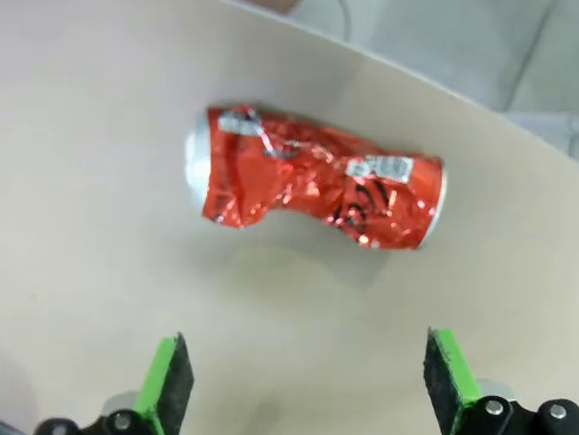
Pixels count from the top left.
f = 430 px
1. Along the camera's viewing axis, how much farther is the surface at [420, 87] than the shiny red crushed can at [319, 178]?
About 35 mm
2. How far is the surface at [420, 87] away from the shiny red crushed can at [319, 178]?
About 91 mm
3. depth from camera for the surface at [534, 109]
About 1116 mm
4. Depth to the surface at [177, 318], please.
About 252 mm
